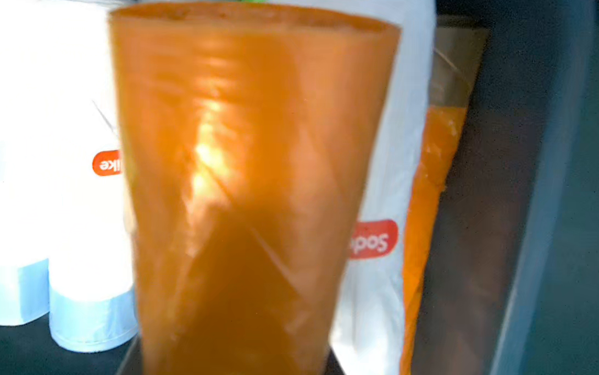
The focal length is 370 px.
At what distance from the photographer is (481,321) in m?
0.14

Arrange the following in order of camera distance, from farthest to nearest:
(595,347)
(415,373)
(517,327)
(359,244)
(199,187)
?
(595,347), (415,373), (517,327), (359,244), (199,187)

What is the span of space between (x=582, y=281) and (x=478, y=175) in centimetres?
11.6

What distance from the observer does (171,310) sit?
61 millimetres

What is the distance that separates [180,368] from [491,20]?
12.9 cm

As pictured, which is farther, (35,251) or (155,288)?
(35,251)

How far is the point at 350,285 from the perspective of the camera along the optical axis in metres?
0.11

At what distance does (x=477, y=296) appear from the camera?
0.466 feet

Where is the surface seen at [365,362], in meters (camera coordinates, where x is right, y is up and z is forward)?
(0.016, -0.044, 0.119)

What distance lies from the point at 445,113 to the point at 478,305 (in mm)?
58

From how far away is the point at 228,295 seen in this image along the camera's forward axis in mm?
61

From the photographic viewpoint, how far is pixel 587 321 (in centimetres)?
22.8

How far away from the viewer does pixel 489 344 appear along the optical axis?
141mm

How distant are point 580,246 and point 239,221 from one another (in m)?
0.21

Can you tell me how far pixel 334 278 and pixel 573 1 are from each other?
91 millimetres

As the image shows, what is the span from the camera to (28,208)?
0.14m

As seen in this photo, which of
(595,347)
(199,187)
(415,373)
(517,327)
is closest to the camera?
(199,187)

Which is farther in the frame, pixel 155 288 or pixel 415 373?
pixel 415 373

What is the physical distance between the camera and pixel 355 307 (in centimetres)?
11.4

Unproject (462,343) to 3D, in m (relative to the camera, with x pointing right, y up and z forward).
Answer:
(0.051, -0.047, 0.149)

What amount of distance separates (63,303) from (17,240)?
3.3cm

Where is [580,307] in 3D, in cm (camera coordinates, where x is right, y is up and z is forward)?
(12.8, -5.0, 22.5)

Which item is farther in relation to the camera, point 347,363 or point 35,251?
point 35,251
